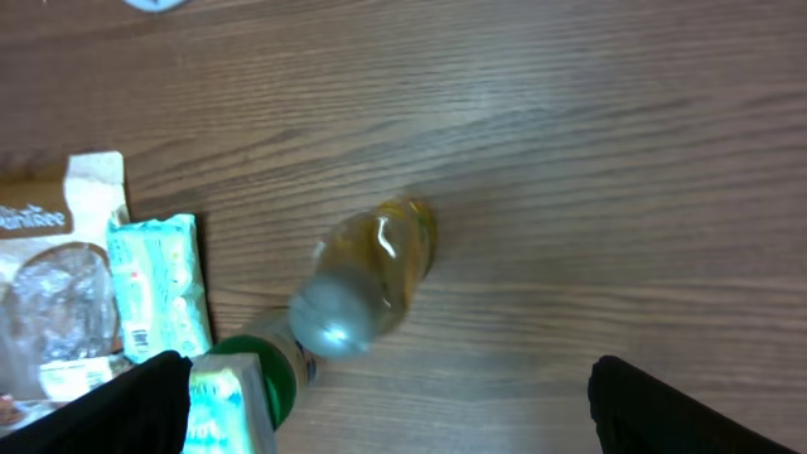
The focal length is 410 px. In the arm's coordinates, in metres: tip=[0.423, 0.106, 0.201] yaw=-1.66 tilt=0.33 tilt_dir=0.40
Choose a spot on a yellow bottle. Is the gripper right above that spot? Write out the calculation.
Yellow bottle: at (351, 303)
Spot straight below the gripper: (445, 234)
Offset right in the image ≈ -0.023 m
Offset up in the image ≈ 0.002 m
Image right, in the arm's axes = (cos(yaw), sin(yaw)) = (cos(-1.66), sin(-1.66)) = (-0.089, -0.996)
Image up, in the arm's axes = (-sin(yaw), cos(yaw)) = (0.996, -0.089)
Move = offset right × image right + offset up × image up = -0.023 × (-0.089, -0.996) + 0.002 × (0.996, -0.089) = (0.004, 0.023) m
New position = tip + move = (0.423, 0.106) + (0.004, 0.023) = (0.427, 0.129) m
Distance to move = √(0.004² + 0.023²) = 0.023 m
Lined up (within 0.02 m)? 0.023 ≥ 0.02, so no
